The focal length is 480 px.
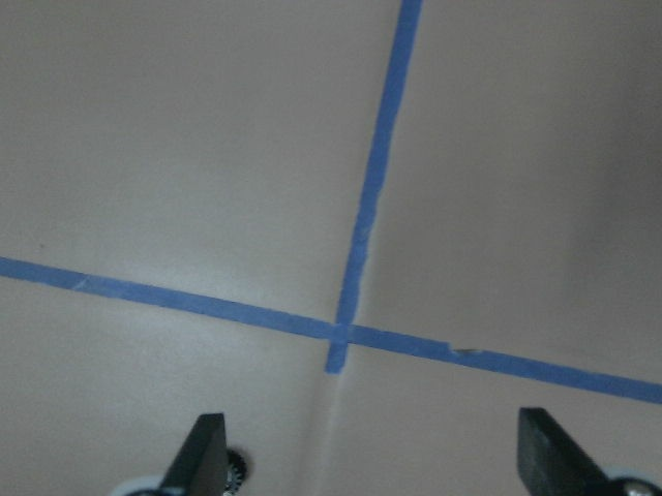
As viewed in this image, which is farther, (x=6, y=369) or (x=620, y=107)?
(x=6, y=369)

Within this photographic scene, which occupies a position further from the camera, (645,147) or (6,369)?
(6,369)

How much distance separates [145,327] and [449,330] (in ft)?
0.517

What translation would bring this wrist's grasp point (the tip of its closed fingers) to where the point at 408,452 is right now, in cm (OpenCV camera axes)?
(2.7, 4.8, 8.9)

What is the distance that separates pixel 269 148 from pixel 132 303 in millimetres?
108

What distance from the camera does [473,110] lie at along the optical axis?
233 mm

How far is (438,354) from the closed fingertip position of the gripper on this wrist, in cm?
9.4

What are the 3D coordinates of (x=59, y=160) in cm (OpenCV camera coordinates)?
(-14.2, -4.5, 24.9)

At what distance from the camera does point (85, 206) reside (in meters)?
0.250

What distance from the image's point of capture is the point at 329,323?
24.6 centimetres

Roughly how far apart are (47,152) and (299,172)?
132 millimetres

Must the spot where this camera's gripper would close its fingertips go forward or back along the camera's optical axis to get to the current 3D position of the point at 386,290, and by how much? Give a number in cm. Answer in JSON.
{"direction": "forward", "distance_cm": 8.3}

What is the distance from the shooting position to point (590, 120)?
230 millimetres

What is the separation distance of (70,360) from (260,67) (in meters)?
0.183

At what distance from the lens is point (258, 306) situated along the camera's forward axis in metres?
0.248

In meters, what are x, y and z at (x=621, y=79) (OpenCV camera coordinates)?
(0.137, -0.081, 0.228)

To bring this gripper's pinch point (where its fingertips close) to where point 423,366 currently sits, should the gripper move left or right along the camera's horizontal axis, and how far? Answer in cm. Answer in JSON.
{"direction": "right", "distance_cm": 3.4}

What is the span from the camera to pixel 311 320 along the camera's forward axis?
9.71 inches

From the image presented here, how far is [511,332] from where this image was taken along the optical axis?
0.241 meters

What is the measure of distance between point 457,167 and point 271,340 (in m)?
0.128

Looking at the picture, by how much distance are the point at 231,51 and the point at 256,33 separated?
0.015m

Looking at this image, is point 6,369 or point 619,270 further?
point 6,369

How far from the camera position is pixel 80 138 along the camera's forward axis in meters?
0.247

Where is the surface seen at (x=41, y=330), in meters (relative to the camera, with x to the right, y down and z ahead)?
(-0.156, 0.044, 0.257)

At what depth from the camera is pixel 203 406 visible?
0.254 metres
